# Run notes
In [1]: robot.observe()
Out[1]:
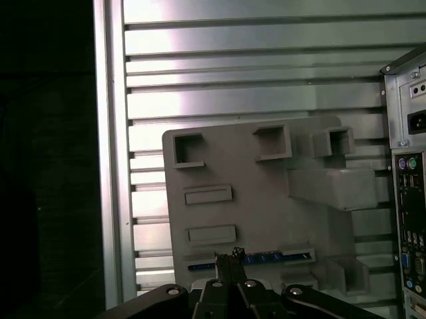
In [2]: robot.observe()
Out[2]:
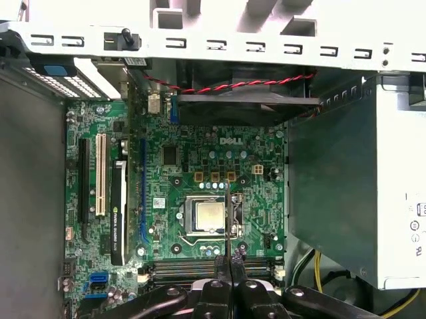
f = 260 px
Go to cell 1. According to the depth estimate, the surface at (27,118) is 115.0 centimetres from the camera.
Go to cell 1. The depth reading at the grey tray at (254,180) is 31.2 centimetres.
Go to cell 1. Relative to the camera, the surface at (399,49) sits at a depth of 33.0 centimetres.
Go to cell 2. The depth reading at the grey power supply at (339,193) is 21.2 centimetres.
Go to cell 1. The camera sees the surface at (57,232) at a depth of 113.4 centimetres.
